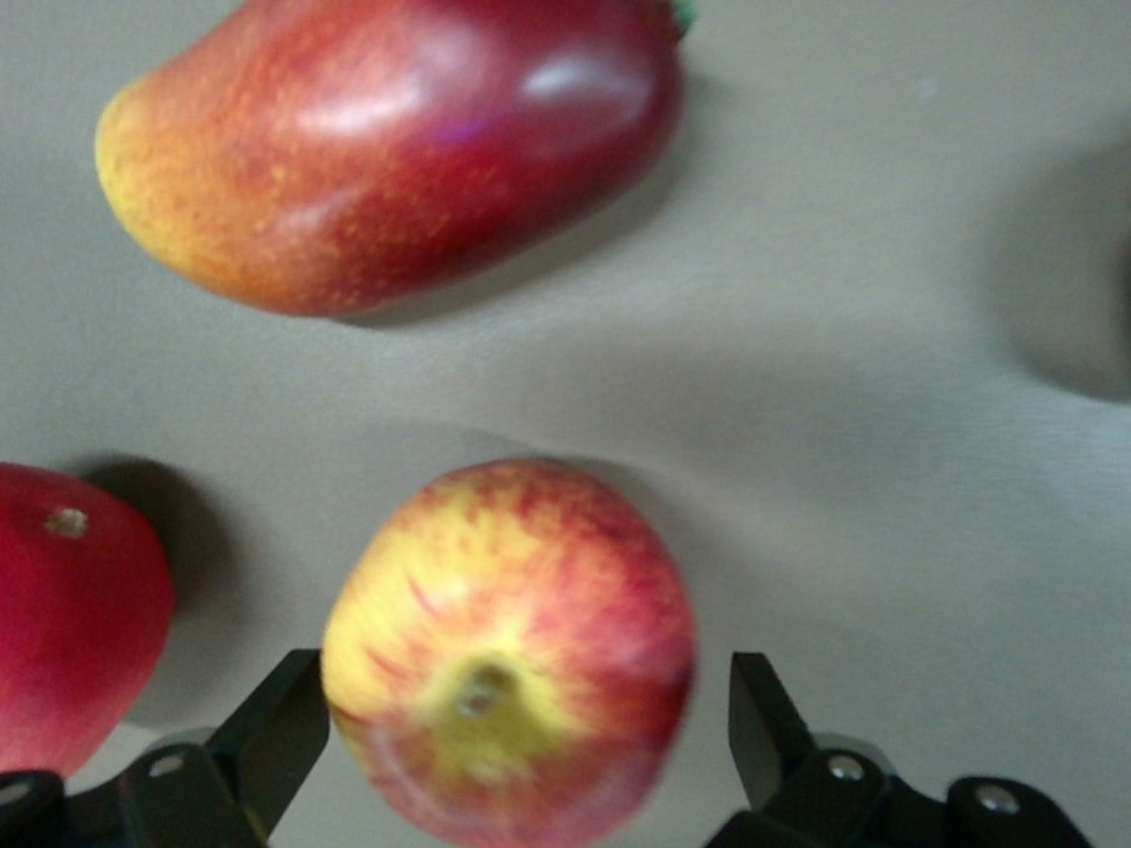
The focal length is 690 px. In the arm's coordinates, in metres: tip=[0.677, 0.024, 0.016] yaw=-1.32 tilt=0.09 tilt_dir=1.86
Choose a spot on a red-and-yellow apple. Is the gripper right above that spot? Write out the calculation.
Red-and-yellow apple: pixel (513, 670)
Where the gripper would land: (528, 690)
Gap right in the image ≈ 0.005 m (measured parallel to the ground, though from here the point appears left of the landing spot)
Gap up in the image ≈ 0.025 m
Image right, in the arm's axes = (cos(yaw), sin(yaw)) = (cos(-1.32), sin(-1.32)) = (0.248, -0.969)
Image up, in the arm's axes = (-sin(yaw), cos(yaw)) = (0.969, 0.248)
Move = gap right * image right + gap up * image up = 0.005 * (0.248, -0.969) + 0.025 * (0.969, 0.248) = (0.025, 0.001) m
Target = tip + move = (0.677, 0.024) + (0.025, 0.001) = (0.702, 0.025) m
Length of the move = sqrt(0.025^2 + 0.001^2) = 0.025 m
Lined up (within 0.02 m)? 0.025 >= 0.02, so no
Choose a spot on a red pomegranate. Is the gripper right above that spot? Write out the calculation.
Red pomegranate: pixel (73, 617)
Where the gripper would land: (528, 690)
Gap right in the image ≈ -0.090 m
Gap up in the image ≈ 0.028 m
Image right, in the arm's axes = (cos(yaw), sin(yaw)) = (cos(-1.32), sin(-1.32)) = (0.248, -0.969)
Image up, in the arm's axes = (-sin(yaw), cos(yaw)) = (0.969, 0.248)
Move = gap right * image right + gap up * image up = -0.090 * (0.248, -0.969) + 0.028 * (0.969, 0.248) = (0.005, 0.094) m
Target = tip + move = (0.677, 0.024) + (0.005, 0.094) = (0.682, 0.118) m
Length of the move = sqrt(0.005^2 + 0.094^2) = 0.094 m
Lined up (within 0.02 m)? 0.094 >= 0.02, so no
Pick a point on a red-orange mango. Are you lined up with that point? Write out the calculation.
Red-orange mango: pixel (389, 143)
Where the gripper would land: (528, 690)
Gap right in the image ≈ -0.016 m
Gap up in the image ≈ 0.117 m
Image right, in the arm's axes = (cos(yaw), sin(yaw)) = (cos(-1.32), sin(-1.32)) = (0.248, -0.969)
Image up, in the arm's axes = (-sin(yaw), cos(yaw)) = (0.969, 0.248)
Move = gap right * image right + gap up * image up = -0.016 * (0.248, -0.969) + 0.117 * (0.969, 0.248) = (0.109, 0.045) m
Target = tip + move = (0.677, 0.024) + (0.109, 0.045) = (0.786, 0.069) m
Length of the move = sqrt(0.109^2 + 0.045^2) = 0.118 m
Lined up (within 0.02 m)? 0.118 >= 0.02, so no
